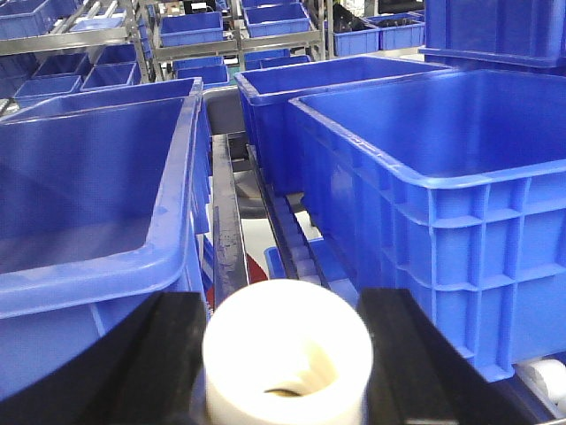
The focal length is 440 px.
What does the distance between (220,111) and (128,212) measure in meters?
0.496

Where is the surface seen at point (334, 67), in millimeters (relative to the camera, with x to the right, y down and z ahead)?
(145, -287, 1005)

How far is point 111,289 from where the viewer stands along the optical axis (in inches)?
7.53

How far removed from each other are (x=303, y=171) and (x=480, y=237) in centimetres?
35.1

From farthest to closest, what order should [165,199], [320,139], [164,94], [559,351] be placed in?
[164,94] > [320,139] > [559,351] > [165,199]

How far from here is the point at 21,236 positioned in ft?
2.071

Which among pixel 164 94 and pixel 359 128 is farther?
pixel 164 94

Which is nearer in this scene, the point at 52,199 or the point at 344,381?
the point at 344,381

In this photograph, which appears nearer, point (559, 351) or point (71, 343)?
point (71, 343)

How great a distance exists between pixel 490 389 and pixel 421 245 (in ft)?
0.756

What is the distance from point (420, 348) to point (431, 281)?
22.6 cm

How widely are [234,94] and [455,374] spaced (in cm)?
103.8

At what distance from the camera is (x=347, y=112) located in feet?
2.103

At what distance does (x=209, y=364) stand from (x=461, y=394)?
45 mm

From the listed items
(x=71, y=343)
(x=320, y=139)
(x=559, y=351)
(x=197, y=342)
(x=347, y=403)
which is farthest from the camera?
(x=320, y=139)

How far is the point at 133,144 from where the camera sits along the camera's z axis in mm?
619

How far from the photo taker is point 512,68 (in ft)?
2.549

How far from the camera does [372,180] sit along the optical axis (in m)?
0.344

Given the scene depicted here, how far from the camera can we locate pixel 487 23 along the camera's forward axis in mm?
828

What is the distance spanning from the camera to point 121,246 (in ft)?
1.914

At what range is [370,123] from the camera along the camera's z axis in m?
0.654

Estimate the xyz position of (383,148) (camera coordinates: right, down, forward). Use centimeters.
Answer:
(17.2, -6.8, 67.1)

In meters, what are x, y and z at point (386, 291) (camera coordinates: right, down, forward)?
(0.027, 0.023, 0.104)
